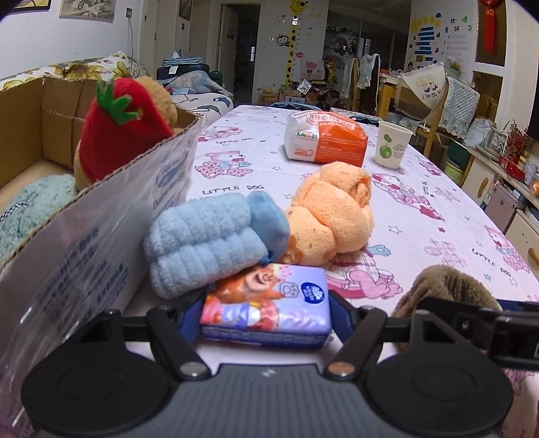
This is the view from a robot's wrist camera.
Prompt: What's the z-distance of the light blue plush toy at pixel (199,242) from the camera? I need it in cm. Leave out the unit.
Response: 12.3

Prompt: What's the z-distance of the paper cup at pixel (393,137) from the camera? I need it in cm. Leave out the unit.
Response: 36.4

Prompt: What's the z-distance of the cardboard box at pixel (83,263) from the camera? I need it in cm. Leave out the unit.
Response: 7.1

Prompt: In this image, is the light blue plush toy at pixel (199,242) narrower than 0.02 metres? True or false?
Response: False

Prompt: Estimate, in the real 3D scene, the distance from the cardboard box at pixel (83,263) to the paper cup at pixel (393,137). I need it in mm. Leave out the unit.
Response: 440

